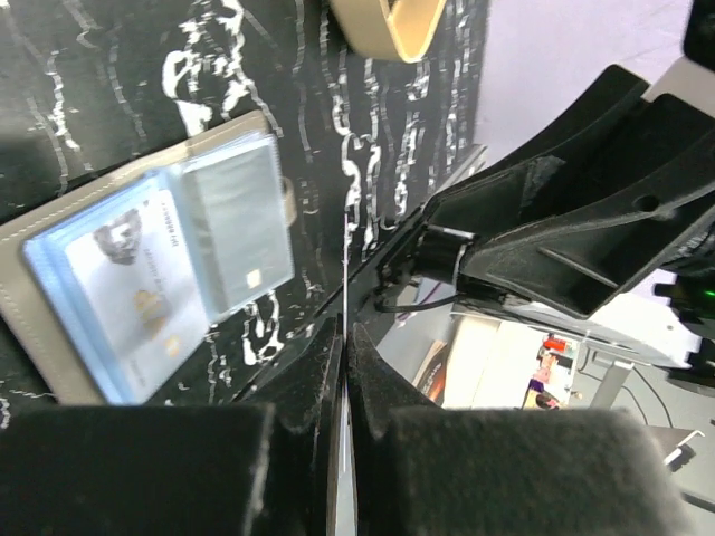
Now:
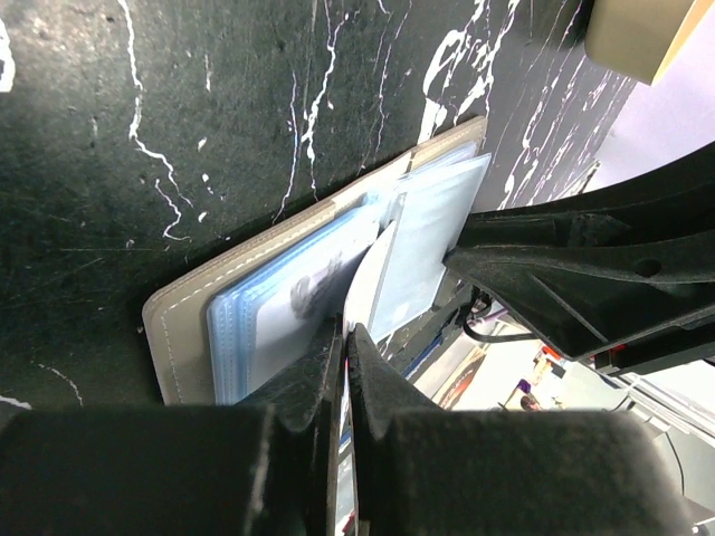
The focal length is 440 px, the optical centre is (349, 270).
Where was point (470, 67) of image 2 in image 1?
[214, 75]
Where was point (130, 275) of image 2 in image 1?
out of view
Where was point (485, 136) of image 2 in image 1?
[278, 127]
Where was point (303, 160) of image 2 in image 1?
[65, 149]
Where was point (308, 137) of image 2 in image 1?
[64, 133]
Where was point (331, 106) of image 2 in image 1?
[75, 111]
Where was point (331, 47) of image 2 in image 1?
[50, 72]
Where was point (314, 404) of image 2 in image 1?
on the gripper
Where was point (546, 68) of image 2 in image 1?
[319, 69]
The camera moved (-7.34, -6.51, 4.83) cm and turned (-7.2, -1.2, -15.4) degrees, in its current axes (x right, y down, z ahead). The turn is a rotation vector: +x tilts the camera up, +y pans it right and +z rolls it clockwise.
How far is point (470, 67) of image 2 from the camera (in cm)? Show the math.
In image 1: (214, 75)
Lens distortion: small
Without the rotation = (214, 75) rotated by (7.2, 1.2, 15.4) degrees = (283, -24)
Disparity in x = 283 - 470 = -187 px
Pixels from centre = 283 - 349 = -66 px
Depth = (focal length × move right - pixels from centre × move ahead) / disparity = (440 × (-7.34) - (-66) × 4.83) / (-187) = (-3229.6 - (-318.78)) / (-187) = -2910.82 / (-187) = 15.6 cm
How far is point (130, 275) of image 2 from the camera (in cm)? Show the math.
In image 1: out of view, so can't triangulate
Depth ≈ 8.7 cm
